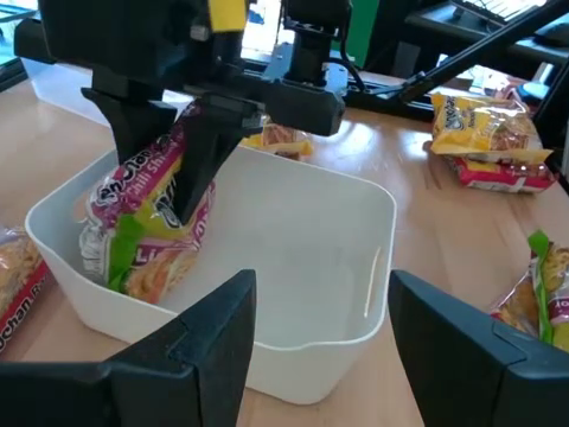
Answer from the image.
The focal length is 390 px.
Query: For this image, is the spot at (84, 271) less than 50 cm away from the camera?
Result: yes
Query: the depth at the spot at (455, 61) (cm)?
Result: 52.6
Query: Can you estimate how far the spot at (259, 288) is from the spot at (309, 327) (cm)?
Result: 4.8
Query: At what distance from the camera does the spot at (487, 243) appear (cm)?
Result: 37.2
Query: Tell me how far into the scene the spot at (229, 93) sits, measured from the camera. I need it in cm.
Result: 19.2
Query: Distance of the spot at (259, 288) from the lens (cm)?
Result: 28.8
Query: From the camera, how far is the spot at (192, 187) (cm)?
Result: 22.5
